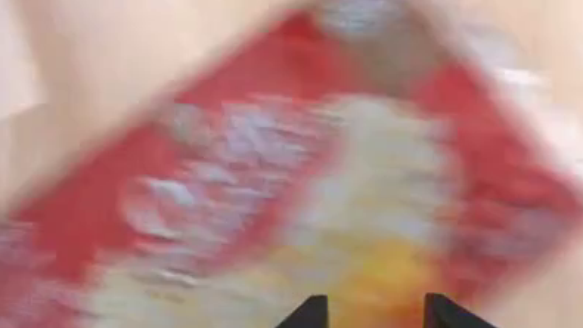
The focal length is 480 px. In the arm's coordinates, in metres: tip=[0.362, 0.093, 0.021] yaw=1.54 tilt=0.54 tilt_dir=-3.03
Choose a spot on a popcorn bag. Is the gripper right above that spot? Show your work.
Popcorn bag: pixel (331, 173)
Spot straight below the gripper: (380, 312)
Gap right in the picture ≈ -0.015 m
Gap up in the picture ≈ 0.043 m
Picture right, in the arm's axes = (cos(yaw), sin(yaw)) = (cos(1.54), sin(1.54)) = (0.031, 1.000)
Picture up, in the arm's axes = (-sin(yaw), cos(yaw)) = (-1.000, 0.031)
Move = gap right · picture right + gap up · picture up = -0.015 · (0.031, 1.000) + 0.043 · (-1.000, 0.031) = (-0.043, -0.014) m
New position = tip + move = (0.362, 0.093) + (-0.043, -0.014) = (0.319, 0.079) m
Length of the move = √((-0.043)² + (-0.014)²) = 0.045 m
Lined up (within 0.02 m)? 0.045 ≥ 0.02, so no
